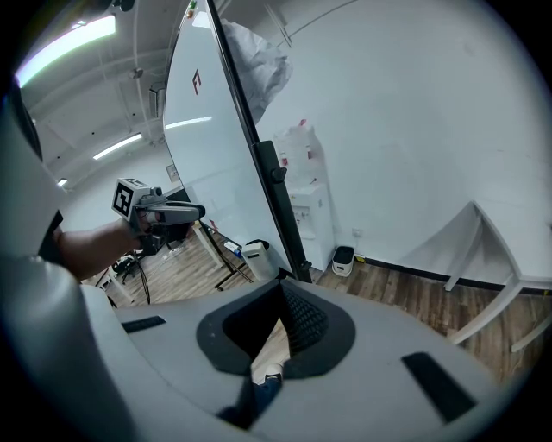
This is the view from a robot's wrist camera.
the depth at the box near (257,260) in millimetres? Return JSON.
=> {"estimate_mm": 319}
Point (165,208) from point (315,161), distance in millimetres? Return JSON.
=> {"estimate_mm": 1084}
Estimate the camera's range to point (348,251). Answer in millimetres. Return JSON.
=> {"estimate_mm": 1177}
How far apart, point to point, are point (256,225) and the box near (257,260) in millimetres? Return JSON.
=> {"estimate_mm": 90}
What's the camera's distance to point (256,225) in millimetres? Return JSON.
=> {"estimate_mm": 341}
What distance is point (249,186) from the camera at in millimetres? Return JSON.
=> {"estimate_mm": 271}
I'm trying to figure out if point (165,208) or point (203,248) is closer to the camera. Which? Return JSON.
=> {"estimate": "point (165,208)"}
